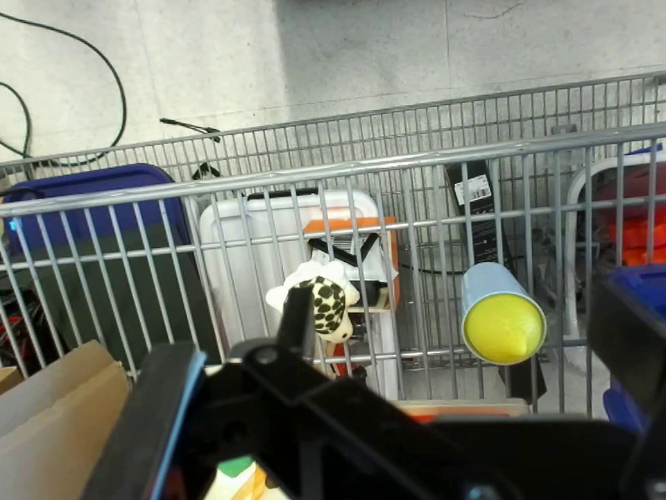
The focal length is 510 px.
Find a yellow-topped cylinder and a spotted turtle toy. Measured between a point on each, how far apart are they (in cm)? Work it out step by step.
Yellow-topped cylinder: pixel (506, 326), depth ≈ 29.0 cm
Spotted turtle toy: pixel (328, 306), depth ≈ 34.2 cm
Offset in the image plane ≈ 10.5 cm
Depth offset = 34.2 − 29.0 = 5.2 cm
Total distance = √(offset in the image plane² + depth offset²) = √(10.5² + 5.2²) = 11.7 cm
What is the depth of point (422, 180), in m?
1.000
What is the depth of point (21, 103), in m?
1.086
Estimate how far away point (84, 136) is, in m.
1.095
